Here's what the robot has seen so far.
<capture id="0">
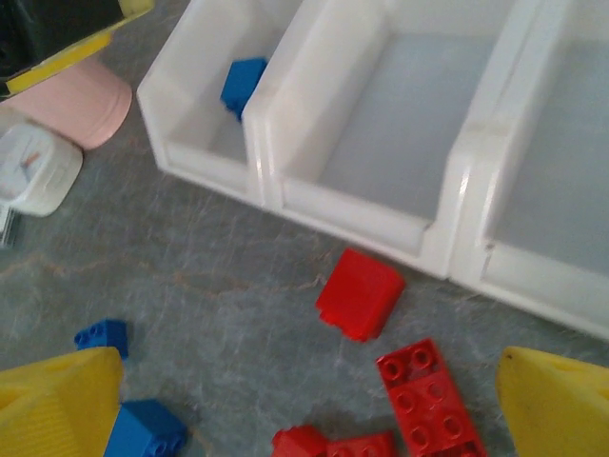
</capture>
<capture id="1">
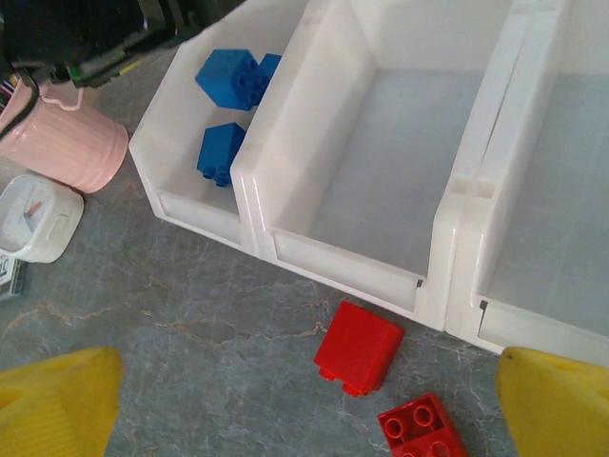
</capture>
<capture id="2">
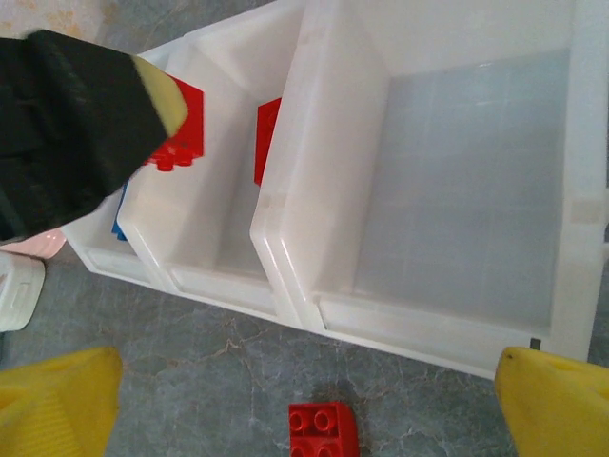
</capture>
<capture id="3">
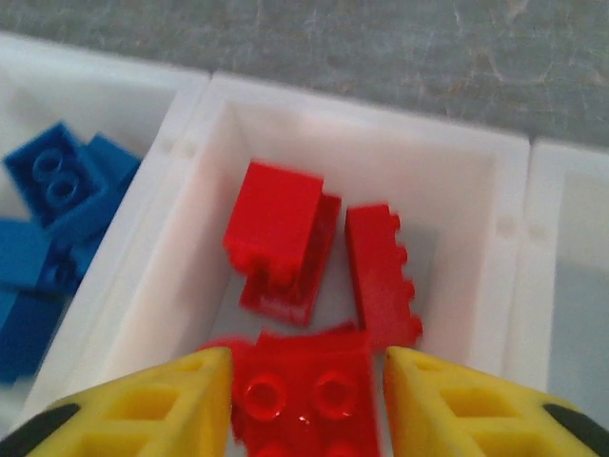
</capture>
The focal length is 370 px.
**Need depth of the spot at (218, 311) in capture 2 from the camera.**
roughly 11.0 in

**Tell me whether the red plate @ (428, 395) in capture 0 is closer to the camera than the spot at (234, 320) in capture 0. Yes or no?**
yes

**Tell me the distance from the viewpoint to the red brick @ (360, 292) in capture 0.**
roughly 7.9 in

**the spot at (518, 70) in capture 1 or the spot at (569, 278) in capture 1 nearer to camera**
the spot at (518, 70) in capture 1

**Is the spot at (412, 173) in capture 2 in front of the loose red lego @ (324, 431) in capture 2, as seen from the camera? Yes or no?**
no

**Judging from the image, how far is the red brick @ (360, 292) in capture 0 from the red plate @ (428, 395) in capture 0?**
roughly 2.3 in

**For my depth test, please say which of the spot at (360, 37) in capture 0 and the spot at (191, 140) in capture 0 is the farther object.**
the spot at (191, 140) in capture 0

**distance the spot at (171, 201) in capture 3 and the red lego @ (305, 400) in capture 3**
roughly 3.1 in

